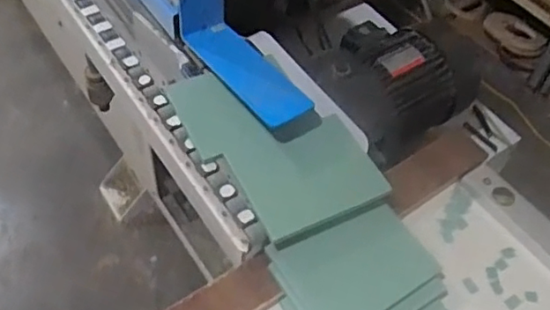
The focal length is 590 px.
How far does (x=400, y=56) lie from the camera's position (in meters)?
1.106

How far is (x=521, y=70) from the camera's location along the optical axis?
6.857 ft

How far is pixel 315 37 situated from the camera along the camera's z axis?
1.199m

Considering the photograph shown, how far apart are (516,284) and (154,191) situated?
110.3cm

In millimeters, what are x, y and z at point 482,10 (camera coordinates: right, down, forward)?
(773, -540, 2190)

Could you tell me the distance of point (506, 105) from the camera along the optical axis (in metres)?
1.979

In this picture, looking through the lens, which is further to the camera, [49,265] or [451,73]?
[49,265]

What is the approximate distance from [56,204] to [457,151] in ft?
4.970

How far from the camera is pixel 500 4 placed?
2138mm

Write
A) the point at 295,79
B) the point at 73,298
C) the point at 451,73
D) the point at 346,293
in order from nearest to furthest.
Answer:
the point at 346,293 → the point at 295,79 → the point at 451,73 → the point at 73,298

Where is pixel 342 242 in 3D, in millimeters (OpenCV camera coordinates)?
(94, 122, 819)

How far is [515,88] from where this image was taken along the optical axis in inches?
82.71

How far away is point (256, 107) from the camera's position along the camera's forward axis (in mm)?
845

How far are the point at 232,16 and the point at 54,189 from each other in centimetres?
120.8

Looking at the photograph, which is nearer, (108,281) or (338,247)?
(338,247)

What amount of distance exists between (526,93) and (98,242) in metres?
1.526

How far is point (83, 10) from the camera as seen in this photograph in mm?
1017

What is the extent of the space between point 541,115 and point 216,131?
5.842ft

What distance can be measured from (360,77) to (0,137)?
146.6 cm

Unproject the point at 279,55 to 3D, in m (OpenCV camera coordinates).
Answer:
(0.008, -0.168, 0.997)

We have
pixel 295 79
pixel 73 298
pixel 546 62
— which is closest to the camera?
pixel 295 79

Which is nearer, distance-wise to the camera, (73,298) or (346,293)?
(346,293)

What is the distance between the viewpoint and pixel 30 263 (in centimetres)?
174.8
